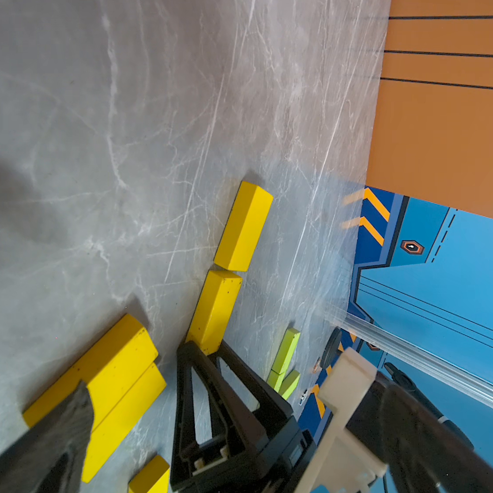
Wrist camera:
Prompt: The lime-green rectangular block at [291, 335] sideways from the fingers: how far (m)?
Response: My estimate is 0.077 meters to the right.

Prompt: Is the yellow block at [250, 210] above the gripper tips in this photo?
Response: Yes.

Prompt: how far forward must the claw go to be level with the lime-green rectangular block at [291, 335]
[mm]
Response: Around 263 millimeters forward.

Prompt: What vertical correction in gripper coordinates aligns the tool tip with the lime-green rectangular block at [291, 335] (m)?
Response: It's 0.232 meters down in the gripper's frame.

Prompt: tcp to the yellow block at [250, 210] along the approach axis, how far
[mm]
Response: The yellow block at [250, 210] is 133 millimeters ahead.

